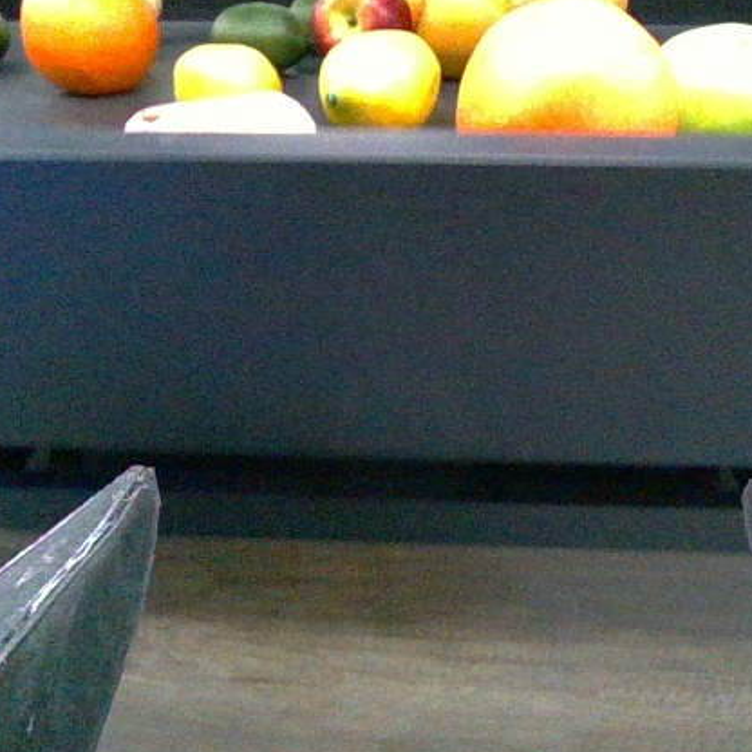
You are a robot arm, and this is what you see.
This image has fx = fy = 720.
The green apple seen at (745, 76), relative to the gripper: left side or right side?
right
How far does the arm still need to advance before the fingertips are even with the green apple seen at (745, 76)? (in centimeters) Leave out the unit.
23.0
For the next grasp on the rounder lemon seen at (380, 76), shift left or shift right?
left
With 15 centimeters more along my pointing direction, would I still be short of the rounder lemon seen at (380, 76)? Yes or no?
yes
